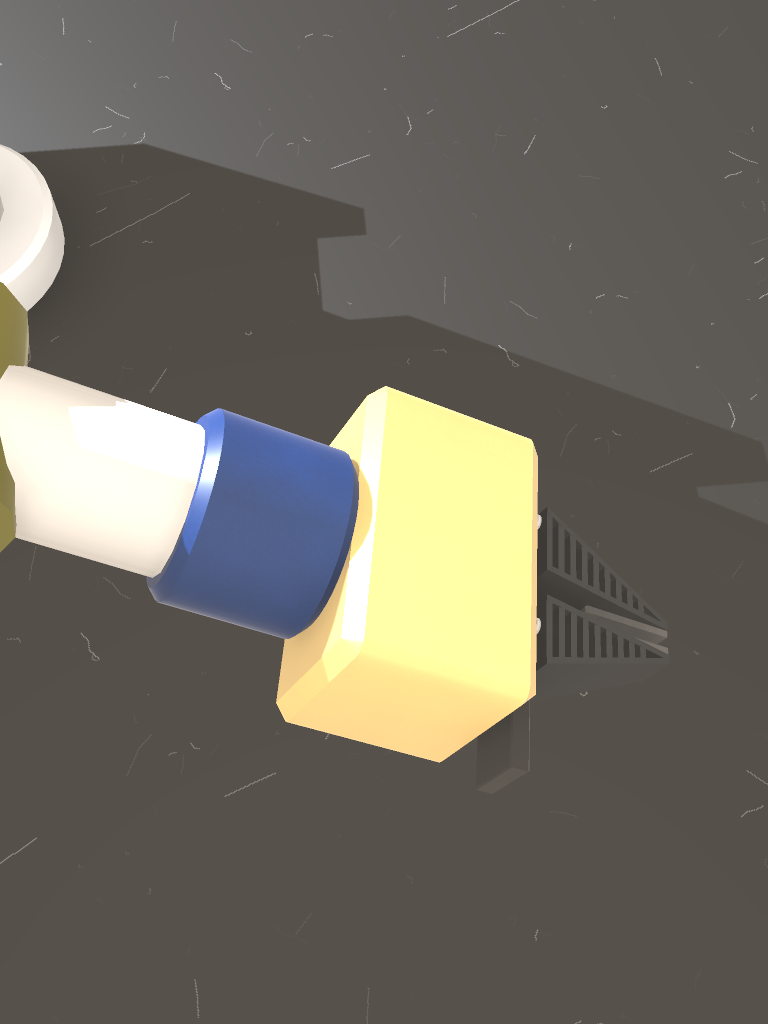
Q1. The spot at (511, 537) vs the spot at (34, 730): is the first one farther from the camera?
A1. no

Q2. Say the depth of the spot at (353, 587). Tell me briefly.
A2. The camera is 316 mm from the spot at (353, 587).

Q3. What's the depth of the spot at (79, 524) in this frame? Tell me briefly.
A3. That's 309 mm.

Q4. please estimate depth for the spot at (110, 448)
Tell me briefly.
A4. Roughly 308 mm from the viewpoint.

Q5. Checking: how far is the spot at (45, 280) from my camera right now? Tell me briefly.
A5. About 680 mm.

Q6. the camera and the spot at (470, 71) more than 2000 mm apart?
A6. no

